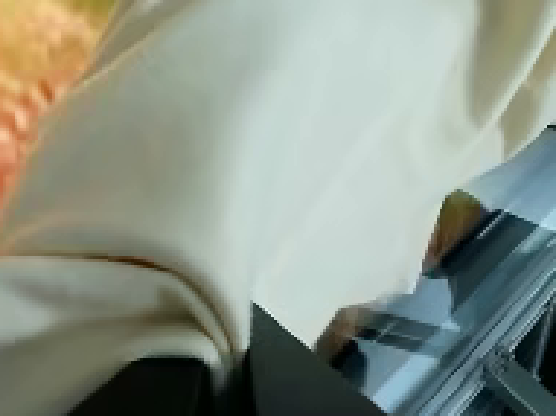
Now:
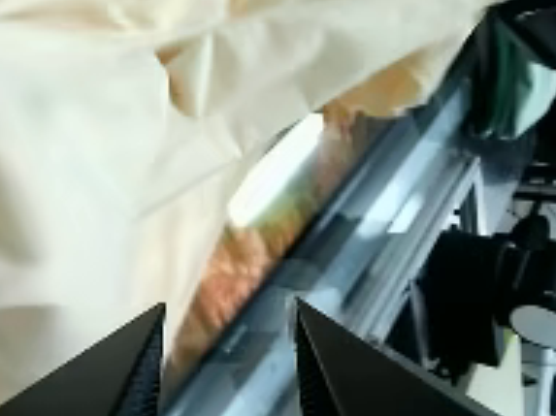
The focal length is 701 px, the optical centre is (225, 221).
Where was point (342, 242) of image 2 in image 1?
[507, 248]
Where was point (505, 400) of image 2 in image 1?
out of view
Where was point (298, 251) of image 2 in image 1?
[464, 249]
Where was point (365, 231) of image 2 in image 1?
[531, 240]
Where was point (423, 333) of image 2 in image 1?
[543, 351]
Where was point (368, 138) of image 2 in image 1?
out of view
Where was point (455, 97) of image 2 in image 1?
out of view
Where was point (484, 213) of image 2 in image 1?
out of view
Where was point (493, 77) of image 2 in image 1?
out of view
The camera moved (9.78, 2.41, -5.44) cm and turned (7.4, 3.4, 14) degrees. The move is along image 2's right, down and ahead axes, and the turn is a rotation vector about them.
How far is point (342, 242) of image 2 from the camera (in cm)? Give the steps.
In image 1: (507, 248)
Lens distortion: small
Without the rotation = (507, 248) rotated by (-7.4, -3.4, -14) degrees = (471, 274)
Parallax in x = 471 - 342 = 129 px
Pixels from centre = 471 - 225 = 246 px
Depth = (focal length · move right - pixels from centre · move ahead) / parallax = (701 · 9.78 - 246 · (-5.44)) / 129 = (6855.78 - (-1338.24)) / 129 = 8194.02 / 129 = 63.5 cm
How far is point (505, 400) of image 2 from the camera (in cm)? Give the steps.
In image 1: out of view, so can't triangulate
Depth by eye ≈ 105.2 cm
